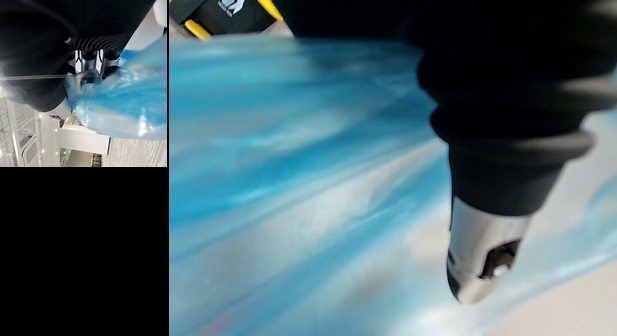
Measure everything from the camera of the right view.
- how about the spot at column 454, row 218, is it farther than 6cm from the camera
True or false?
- true
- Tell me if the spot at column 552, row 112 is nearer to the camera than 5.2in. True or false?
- true
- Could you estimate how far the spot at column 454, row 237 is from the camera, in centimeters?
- It's about 10.1cm away.
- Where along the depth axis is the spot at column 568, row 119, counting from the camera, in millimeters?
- About 63mm from the camera.
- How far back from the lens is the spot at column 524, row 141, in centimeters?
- I'd estimate 6.3cm.
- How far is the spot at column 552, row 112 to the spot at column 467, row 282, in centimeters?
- roughly 8.5cm
